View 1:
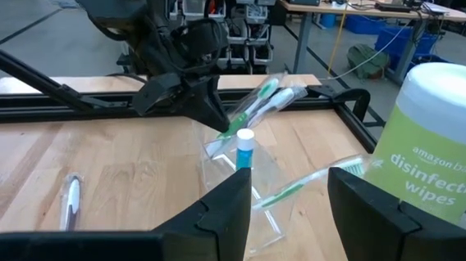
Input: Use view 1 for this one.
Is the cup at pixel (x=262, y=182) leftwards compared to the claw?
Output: Yes.
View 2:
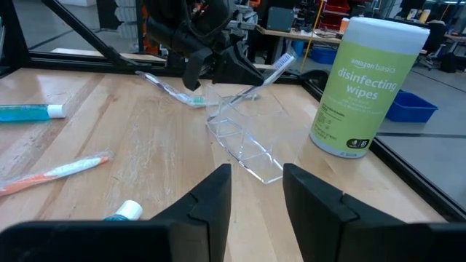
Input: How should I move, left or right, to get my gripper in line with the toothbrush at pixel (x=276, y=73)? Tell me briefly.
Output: From what I can see, right.
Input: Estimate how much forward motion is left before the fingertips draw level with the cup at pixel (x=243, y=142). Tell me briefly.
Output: The cup at pixel (x=243, y=142): 27.9 centimeters.
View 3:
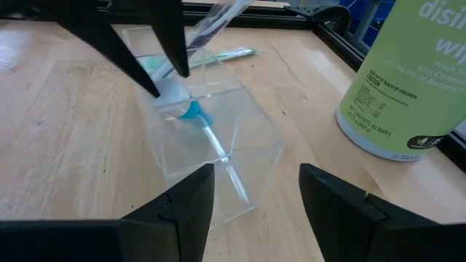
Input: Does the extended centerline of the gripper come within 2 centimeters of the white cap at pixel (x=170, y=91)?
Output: No.
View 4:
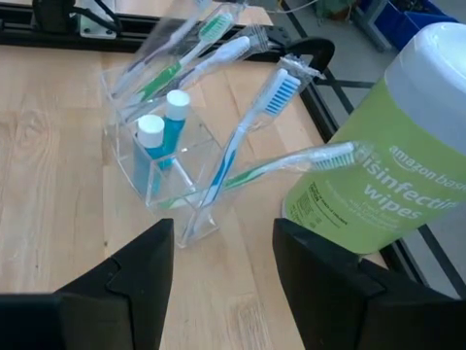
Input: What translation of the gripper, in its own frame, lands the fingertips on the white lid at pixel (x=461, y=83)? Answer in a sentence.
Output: Shift 13.8 centimeters to the right, 4.4 centimeters up and 8.4 centimeters forward.
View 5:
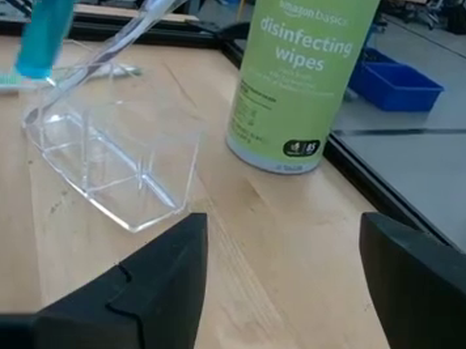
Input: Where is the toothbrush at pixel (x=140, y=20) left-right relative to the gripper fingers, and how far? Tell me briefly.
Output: I'd say 9.5 centimeters to the left.
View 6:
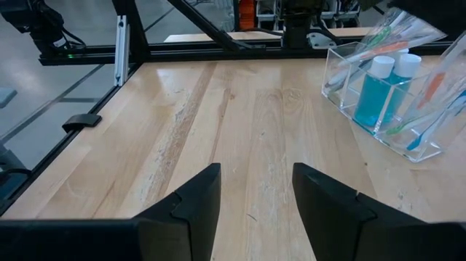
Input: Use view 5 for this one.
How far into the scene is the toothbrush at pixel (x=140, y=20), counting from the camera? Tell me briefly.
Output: I'd say 34.7 centimeters.
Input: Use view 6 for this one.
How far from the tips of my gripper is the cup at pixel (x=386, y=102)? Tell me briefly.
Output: I'd put it at 25.0 centimeters.
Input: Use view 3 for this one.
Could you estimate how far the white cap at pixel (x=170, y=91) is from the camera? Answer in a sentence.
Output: The camera is 16.1 centimeters from the white cap at pixel (x=170, y=91).
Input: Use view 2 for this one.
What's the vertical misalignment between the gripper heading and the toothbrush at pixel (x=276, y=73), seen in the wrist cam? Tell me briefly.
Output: Shift 1.3 centimeters up to line up.
